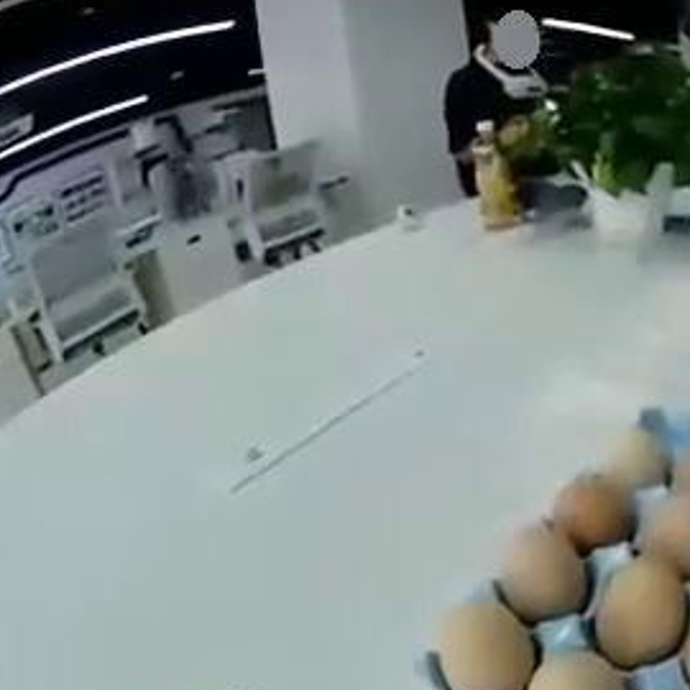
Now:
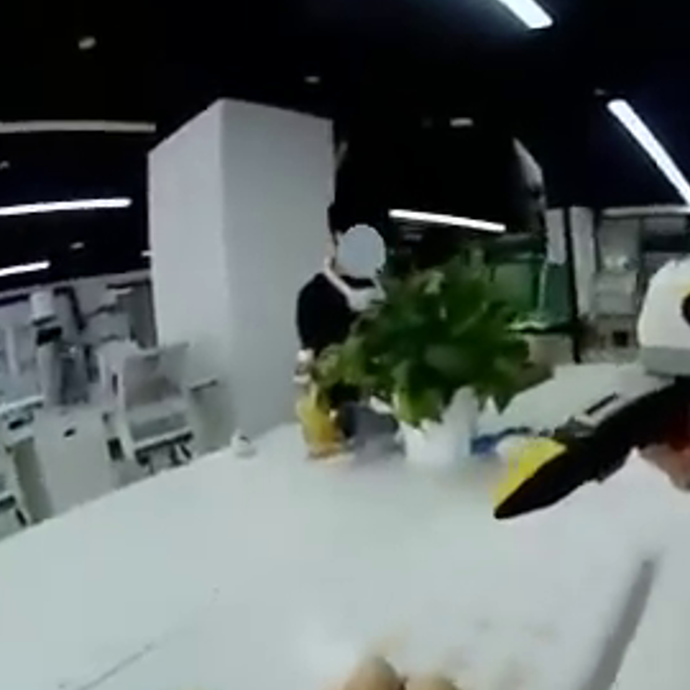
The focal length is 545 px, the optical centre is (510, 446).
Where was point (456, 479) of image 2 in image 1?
[654, 251]
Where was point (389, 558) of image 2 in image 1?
[616, 315]
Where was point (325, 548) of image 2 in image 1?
[541, 305]
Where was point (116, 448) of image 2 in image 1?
[244, 250]
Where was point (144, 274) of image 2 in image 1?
[254, 91]
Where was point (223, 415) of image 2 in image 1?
[358, 209]
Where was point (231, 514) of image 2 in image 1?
[417, 280]
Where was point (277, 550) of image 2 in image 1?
[485, 308]
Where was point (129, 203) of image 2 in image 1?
[233, 24]
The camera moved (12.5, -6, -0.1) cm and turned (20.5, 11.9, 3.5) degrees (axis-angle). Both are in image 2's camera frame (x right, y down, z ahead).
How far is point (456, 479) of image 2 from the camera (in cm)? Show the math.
In image 1: (654, 251)
Lens distortion: too large to triangulate
Depth ≈ 83.0 cm
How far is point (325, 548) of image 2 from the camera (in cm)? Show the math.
In image 1: (541, 305)
Lens distortion: too large to triangulate
Depth ≈ 62.4 cm
